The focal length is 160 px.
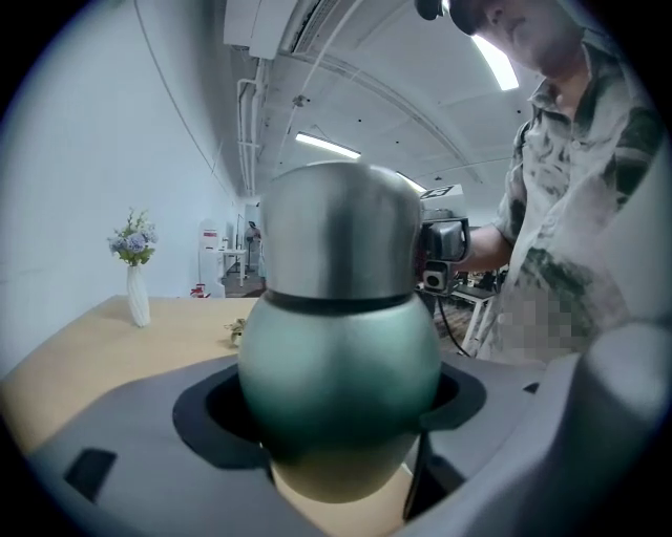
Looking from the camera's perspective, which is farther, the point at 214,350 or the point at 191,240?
the point at 191,240

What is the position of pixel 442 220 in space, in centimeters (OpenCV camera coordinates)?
(13.7, -6.3, 17.8)

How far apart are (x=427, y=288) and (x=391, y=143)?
184.71 inches

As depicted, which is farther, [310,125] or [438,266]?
[310,125]

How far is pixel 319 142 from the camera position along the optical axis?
8.299 feet

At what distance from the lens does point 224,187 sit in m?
3.137

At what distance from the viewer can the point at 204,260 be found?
2145 mm

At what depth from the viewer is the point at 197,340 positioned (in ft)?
1.266

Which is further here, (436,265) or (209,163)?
(209,163)

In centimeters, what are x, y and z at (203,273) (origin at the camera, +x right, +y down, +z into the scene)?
(-217.0, 6.5, 213.9)

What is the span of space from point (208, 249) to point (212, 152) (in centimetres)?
170.0

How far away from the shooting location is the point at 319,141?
98.65 inches

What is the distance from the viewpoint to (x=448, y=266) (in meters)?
0.180

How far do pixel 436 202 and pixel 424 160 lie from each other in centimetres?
514.3

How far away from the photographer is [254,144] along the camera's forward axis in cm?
239.9

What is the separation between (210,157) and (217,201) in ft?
3.735

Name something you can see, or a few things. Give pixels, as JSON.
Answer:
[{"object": "green travel cup", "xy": [337, 379]}]

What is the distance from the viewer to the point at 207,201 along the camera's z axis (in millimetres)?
2246
